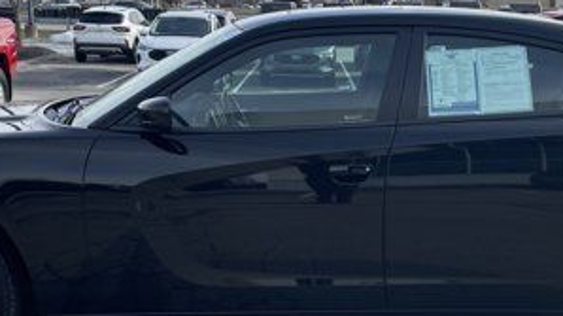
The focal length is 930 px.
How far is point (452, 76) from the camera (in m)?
4.078
